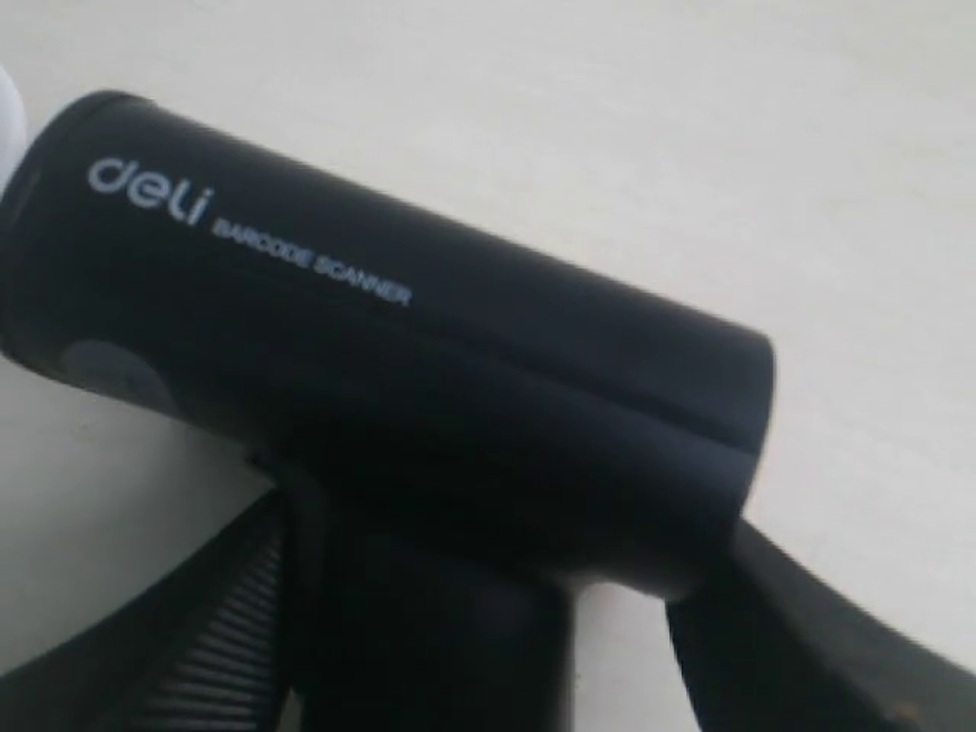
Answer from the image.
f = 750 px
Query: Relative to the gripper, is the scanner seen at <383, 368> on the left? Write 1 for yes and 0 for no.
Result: 1
